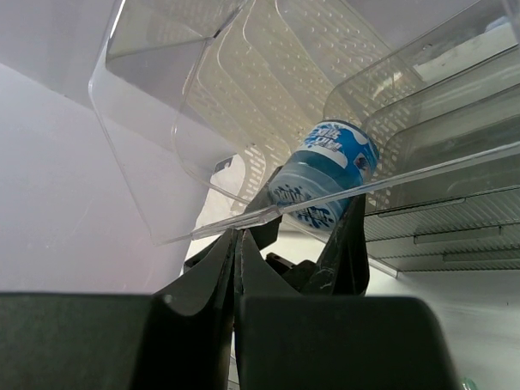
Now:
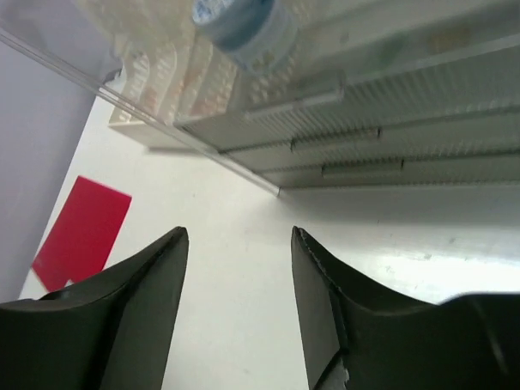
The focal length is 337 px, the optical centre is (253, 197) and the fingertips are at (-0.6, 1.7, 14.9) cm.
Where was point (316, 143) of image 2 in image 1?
[438, 235]
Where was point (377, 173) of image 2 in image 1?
[502, 260]
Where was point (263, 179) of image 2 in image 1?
[381, 264]
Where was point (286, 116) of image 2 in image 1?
[410, 218]
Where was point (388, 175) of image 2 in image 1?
[514, 261]
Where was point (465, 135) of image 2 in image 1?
out of view
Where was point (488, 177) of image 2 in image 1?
out of view
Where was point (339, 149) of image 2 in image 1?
[461, 241]
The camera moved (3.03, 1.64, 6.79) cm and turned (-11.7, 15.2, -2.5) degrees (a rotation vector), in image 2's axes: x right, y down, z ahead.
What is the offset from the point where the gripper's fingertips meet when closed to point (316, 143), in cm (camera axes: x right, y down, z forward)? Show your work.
In image 1: (438, 235)
Lens distortion: small
With the camera's turn undone = (438, 235) rotated by (11.7, -15.2, 2.5) degrees = (334, 171)
Shift in y = 171 − 143 = 28 px
Pixels from centre = 171 − 197 = -26 px
Depth = (focal length × move down − pixels from centre × move ahead) ÷ shift = (337 × 1.64 − (-26) × 6.79) ÷ 28 = (552.68 − (-176.54)) ÷ 28 = 729.22 ÷ 28 = 26.0 cm
Right of the camera = (x − centre x) × depth ÷ focal length = (316 − 253) × 26.0 ÷ 337 = 4.9 cm
Down from the camera = (y − centre y) × depth ÷ focal length = (143 − 197) × 26.0 ÷ 337 = -4.2 cm
Offset = (right, down, depth) − fingertips = (4.9, -4.2, 26.0) − (-0.6, 1.7, 14.9) = (5.5, -5.9, 11.1) cm
If I closed now, would that point be between the fingertips? no
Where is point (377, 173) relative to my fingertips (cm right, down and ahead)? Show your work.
In image 1: (502, 260)
Lens distortion: small
With the camera's turn undone = (502, 260) rotated by (11.7, -15.2, 2.5) degrees = (380, 194)
Shift in y = 194 − 173 = 21 px
Pixels from centre = 194 − 197 = -3 px
Depth = (focal length × move down − pixels from centre × move ahead) ÷ shift = (337 × 1.64 − (-3) × 6.79) ÷ 21 = (552.68 − (-20.37)) ÷ 21 = 573.05 ÷ 21 = 27.3 cm
Right of the camera = (x − centre x) × depth ÷ focal length = (377 − 253) × 27.3 ÷ 337 = 10.0 cm
Down from the camera = (y − centre y) × depth ÷ focal length = (173 − 197) × 27.3 ÷ 337 = -1.9 cm
Offset = (right, down, depth) − fingertips = (10.0, -1.9, 27.3) − (-0.6, 1.7, 14.9) = (10.6, -3.6, 12.4) cm
If I closed now, would that point be between the fingertips? no
